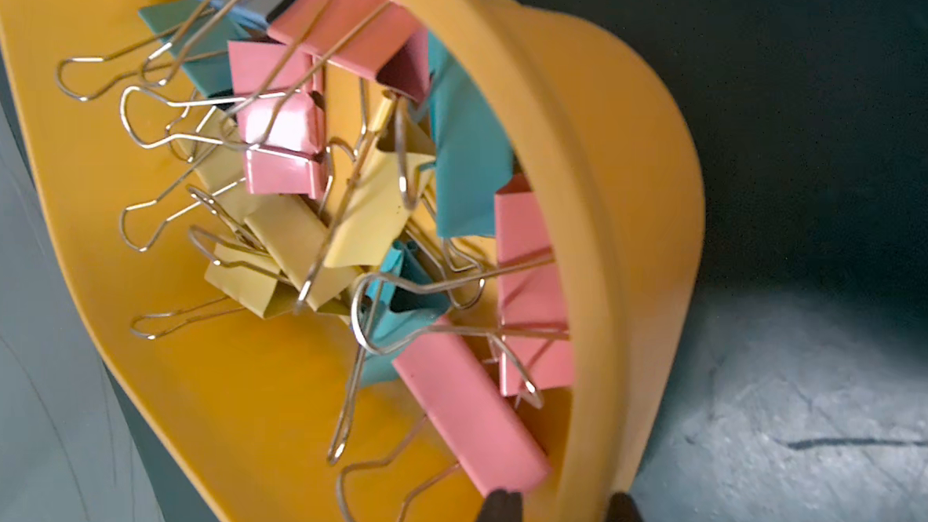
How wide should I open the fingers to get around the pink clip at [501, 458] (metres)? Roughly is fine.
Roughly 0.02 metres.

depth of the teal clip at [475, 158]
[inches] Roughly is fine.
Roughly 5 inches.

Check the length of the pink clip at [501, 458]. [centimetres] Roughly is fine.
Roughly 5 centimetres.

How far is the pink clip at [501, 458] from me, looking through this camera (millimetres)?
Roughly 143 millimetres.

